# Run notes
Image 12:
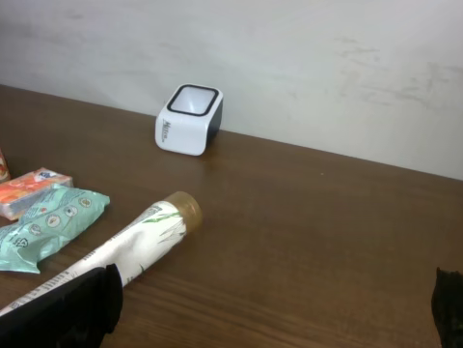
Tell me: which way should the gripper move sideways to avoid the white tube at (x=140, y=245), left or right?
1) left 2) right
2
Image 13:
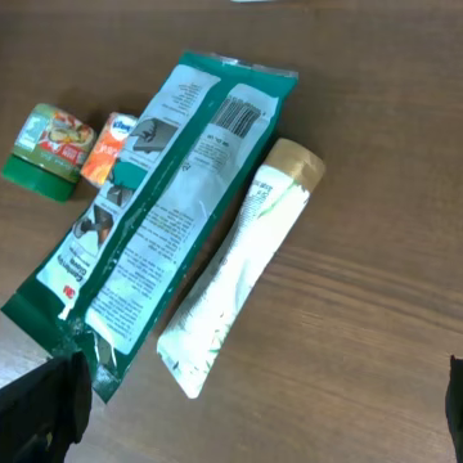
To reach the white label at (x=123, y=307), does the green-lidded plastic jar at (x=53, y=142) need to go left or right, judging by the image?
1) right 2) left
1
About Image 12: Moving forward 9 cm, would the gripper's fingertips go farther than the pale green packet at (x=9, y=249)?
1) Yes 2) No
2
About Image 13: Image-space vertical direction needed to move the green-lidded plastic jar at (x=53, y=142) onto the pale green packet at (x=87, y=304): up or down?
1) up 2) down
2
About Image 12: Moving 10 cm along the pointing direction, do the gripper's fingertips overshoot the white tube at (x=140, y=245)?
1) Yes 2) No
2
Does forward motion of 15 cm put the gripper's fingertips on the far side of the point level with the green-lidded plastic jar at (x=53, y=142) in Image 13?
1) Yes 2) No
2
